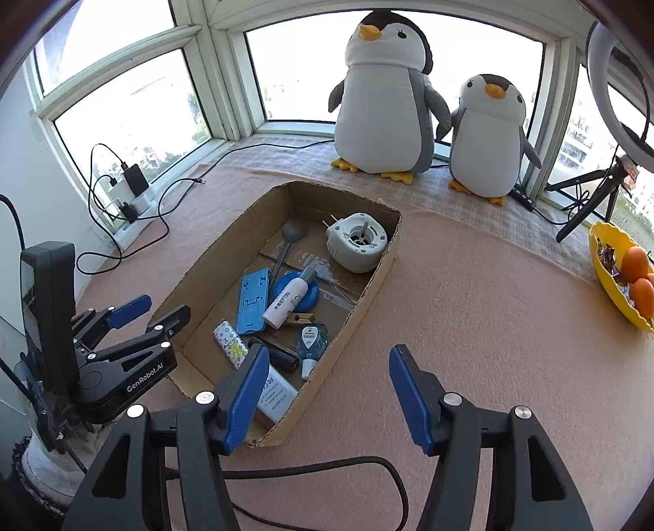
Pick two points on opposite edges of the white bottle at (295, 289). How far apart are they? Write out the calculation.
Actual size ≈ 7.4 cm
Edges: (268, 324), (313, 267)
Size in the image = √((313 - 268)² + (324 - 267)²) = 73 px
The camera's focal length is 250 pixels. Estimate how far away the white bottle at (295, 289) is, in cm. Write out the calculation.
Distance from the camera = focal length · actual size / size in the image = 250 · 7.4 / 73 = 25.3 cm
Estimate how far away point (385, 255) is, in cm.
22.4
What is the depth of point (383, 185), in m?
0.387
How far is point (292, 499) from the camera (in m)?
0.163
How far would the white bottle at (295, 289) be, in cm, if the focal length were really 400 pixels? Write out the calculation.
Distance from the camera = focal length · actual size / size in the image = 400 · 7.4 / 73 = 40.5 cm
